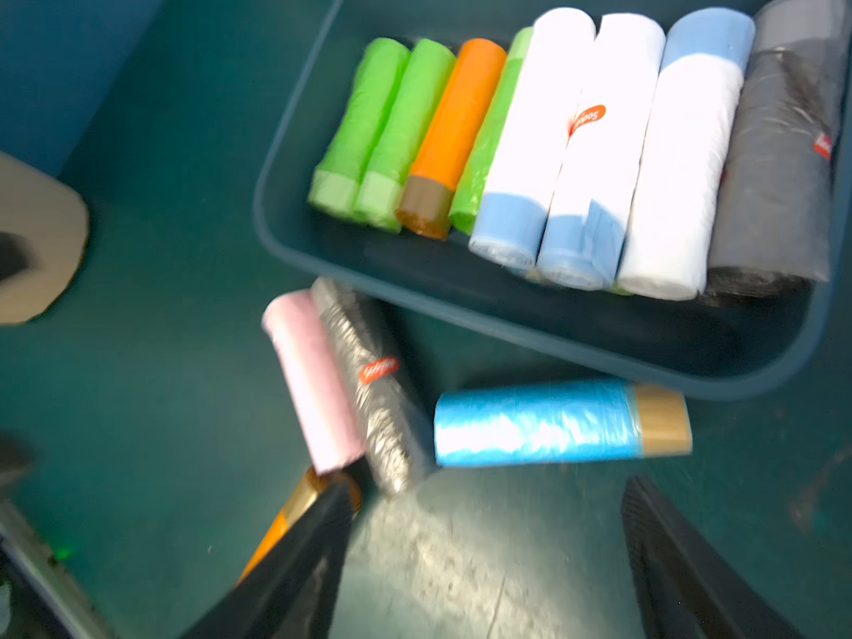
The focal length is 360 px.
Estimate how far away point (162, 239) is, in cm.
37.8
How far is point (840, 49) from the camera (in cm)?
17.4
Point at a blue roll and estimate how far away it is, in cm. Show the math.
Location: (536, 422)
Endpoints: (434, 430), (688, 414)
Size in pixels = √((688 - 434)² + (430 - 414)²) = 255 px
Real size ≈ 14.7 cm
Depth = focal length · real size / size in pixels = 360 · 14.7 / 255 = 20.8 cm
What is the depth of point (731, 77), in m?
0.186
